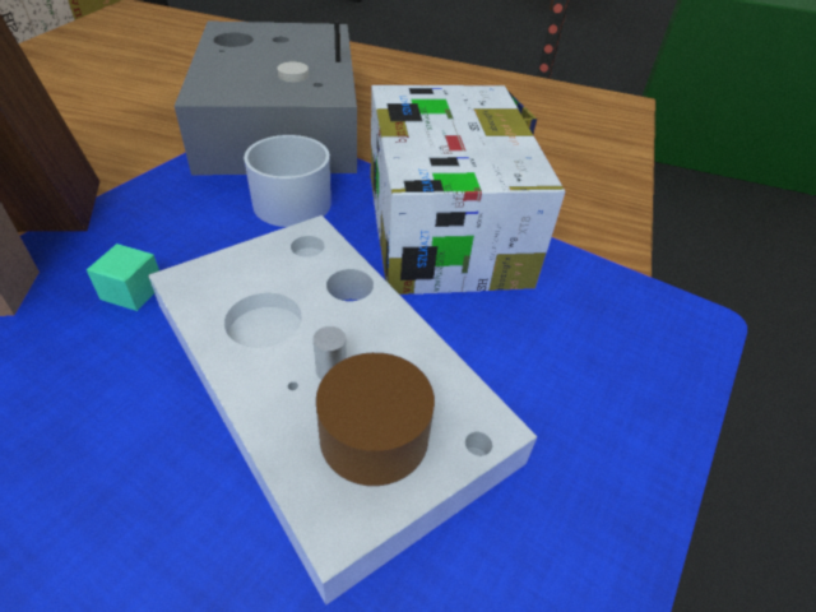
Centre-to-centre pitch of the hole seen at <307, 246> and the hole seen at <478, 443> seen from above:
179 millimeters
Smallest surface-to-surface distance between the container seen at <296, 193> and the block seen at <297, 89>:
13 millimeters
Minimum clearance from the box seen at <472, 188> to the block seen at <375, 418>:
9 millimeters
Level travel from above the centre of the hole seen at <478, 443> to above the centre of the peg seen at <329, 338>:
87 millimeters
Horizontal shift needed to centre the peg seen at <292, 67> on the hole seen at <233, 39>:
101 millimeters
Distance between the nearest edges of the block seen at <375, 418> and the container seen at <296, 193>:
28 millimeters
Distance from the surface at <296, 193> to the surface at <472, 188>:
144 millimeters
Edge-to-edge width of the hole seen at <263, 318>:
44 millimeters
